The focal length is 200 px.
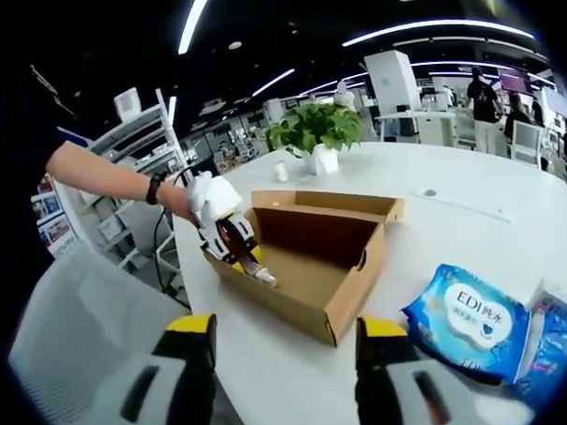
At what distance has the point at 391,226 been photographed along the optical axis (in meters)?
0.369

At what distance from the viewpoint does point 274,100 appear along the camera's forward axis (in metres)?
5.531

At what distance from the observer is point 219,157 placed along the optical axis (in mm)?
5438

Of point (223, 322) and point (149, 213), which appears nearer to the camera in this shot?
point (223, 322)

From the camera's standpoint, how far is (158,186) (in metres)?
0.318

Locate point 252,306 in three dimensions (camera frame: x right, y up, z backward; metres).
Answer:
(-0.054, -0.159, -0.307)

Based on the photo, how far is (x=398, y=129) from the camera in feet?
11.717

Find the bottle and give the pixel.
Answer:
(259, 274)

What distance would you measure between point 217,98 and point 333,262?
601.9cm

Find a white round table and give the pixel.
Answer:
(466,219)

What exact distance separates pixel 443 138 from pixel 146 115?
3.993 metres

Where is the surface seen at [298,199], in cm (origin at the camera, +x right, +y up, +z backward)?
(4.1, 3.7, -55.5)

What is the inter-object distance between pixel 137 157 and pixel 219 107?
2975mm

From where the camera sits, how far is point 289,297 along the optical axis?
0.658 feet

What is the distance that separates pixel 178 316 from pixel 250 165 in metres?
1.467

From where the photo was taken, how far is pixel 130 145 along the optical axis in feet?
7.809

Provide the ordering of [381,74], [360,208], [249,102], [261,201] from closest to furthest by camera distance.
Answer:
1. [360,208]
2. [261,201]
3. [381,74]
4. [249,102]

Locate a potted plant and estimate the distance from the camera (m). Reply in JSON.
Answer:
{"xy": [316, 129], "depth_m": 0.684}

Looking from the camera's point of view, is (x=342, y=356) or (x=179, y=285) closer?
(x=342, y=356)

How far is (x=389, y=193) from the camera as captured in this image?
492 mm
